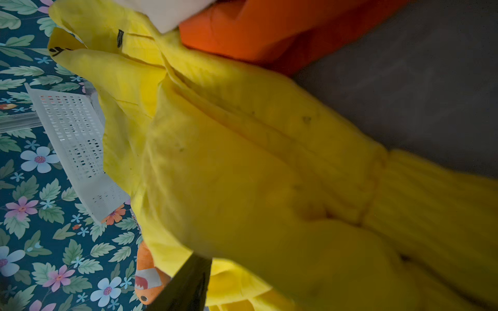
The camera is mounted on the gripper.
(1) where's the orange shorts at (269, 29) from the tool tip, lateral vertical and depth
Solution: right by 0.1 inches / up by 3.7 inches / forward by 0.0 inches
